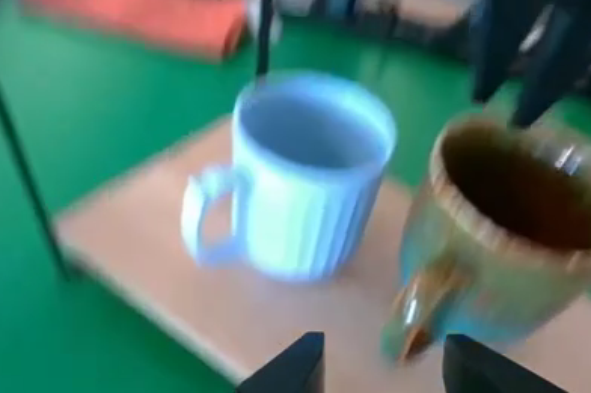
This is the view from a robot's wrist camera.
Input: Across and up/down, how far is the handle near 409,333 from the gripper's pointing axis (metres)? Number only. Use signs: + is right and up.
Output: +0.022, -0.055
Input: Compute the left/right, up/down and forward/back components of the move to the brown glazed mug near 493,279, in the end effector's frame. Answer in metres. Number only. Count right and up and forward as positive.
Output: +0.057, -0.024, +0.108
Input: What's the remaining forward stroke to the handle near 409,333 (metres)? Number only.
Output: 0.117
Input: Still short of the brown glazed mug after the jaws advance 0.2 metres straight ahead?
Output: No.
